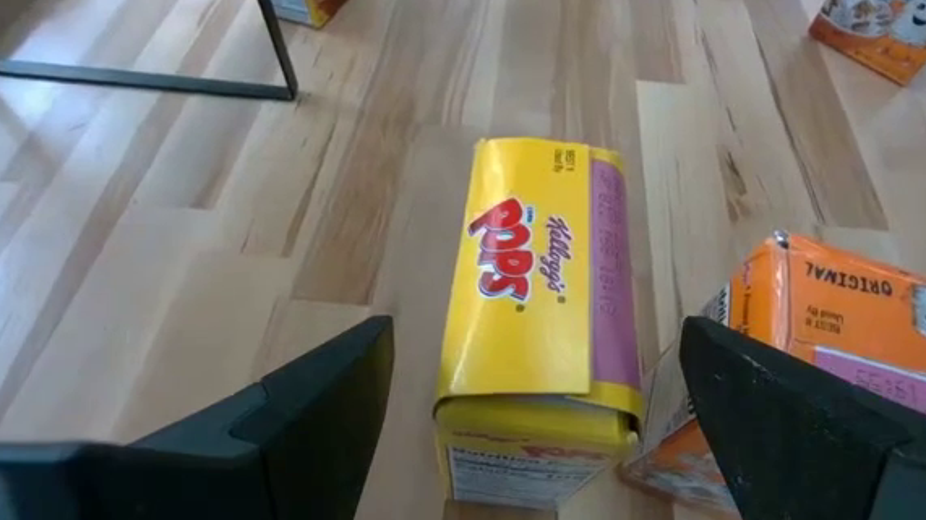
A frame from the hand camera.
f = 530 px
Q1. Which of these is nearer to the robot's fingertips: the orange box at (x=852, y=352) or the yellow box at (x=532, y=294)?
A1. the yellow box

